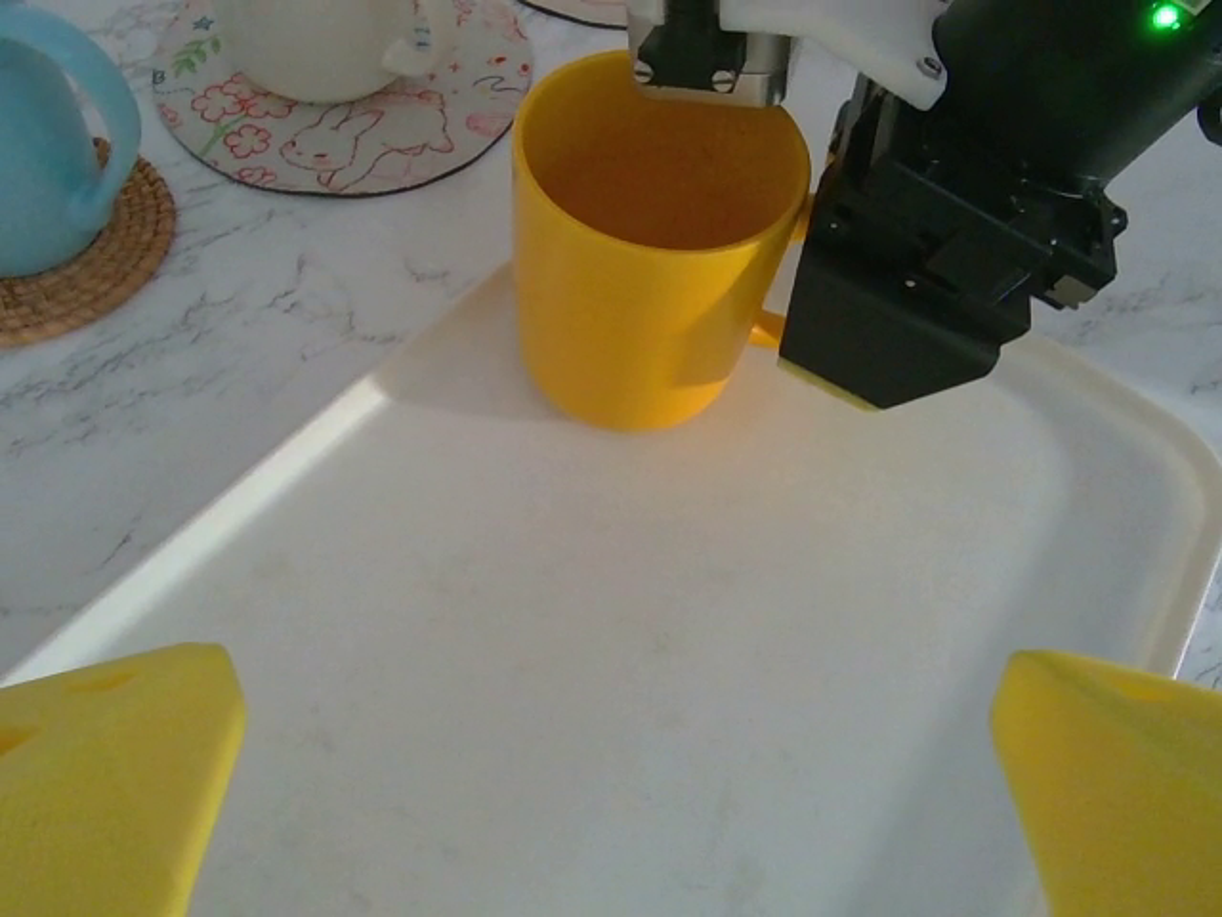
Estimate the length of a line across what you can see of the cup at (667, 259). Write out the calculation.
Physical span ≈ 7.3 cm
Edge pixels: (514, 205), (764, 294)
Span in pixels = √((764 − 514)² + (294 − 205)²) = 265 px
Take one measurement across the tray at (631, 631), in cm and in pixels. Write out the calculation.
Physical span ≈ 35.9 cm
Edge pixels: (107, 593), (1201, 593)
Span in pixels = 1201 − 107 = 1094 px
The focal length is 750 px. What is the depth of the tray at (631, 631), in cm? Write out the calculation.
Depth = focal length × physical span / span in pixels = 750 × 35.9 / 1094 = 24.6 cm
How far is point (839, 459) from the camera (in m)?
0.27
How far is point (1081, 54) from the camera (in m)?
0.14
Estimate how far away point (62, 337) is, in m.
0.27
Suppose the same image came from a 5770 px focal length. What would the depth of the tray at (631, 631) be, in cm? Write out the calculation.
Depth = focal length × physical span / span in pixels = 5770 × 35.9 / 1094 = 189.3 cm
